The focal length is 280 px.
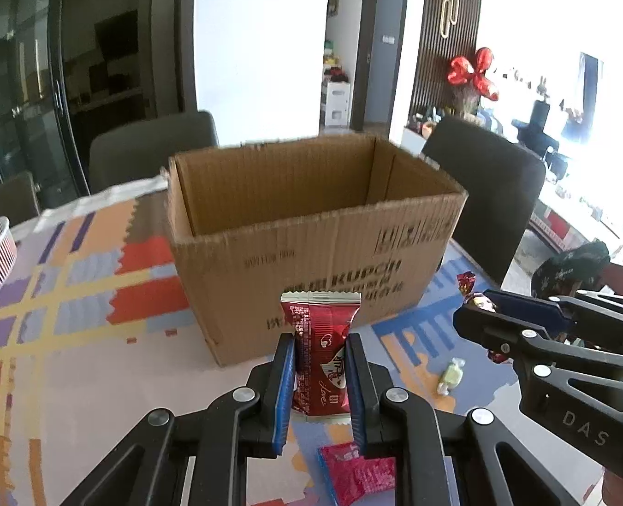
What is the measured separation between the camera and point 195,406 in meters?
0.224

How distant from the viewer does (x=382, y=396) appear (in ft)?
0.237

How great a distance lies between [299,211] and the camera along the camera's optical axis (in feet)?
1.162

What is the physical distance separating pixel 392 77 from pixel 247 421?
3758mm

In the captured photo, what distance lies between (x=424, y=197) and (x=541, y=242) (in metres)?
2.210

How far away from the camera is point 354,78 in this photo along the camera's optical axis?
9.836ft

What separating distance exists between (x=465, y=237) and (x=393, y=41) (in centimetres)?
325.4

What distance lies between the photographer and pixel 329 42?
319.5cm

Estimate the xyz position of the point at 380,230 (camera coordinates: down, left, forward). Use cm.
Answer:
(-1.7, -5.3, 21.3)

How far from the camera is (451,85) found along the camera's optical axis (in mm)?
2093

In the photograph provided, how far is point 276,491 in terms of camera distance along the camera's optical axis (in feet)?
0.558

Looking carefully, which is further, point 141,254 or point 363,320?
point 141,254

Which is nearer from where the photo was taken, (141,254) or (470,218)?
(141,254)

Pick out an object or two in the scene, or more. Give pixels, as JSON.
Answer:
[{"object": "patterned counter", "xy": [69, 371]}]

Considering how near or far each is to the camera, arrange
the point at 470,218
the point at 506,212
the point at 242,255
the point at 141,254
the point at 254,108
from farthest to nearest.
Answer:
1. the point at 254,108
2. the point at 470,218
3. the point at 506,212
4. the point at 141,254
5. the point at 242,255

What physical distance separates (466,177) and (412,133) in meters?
1.801

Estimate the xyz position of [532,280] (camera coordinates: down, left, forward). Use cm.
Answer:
(5.7, -52.6, 52.2)

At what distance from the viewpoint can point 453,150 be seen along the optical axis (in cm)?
71.4
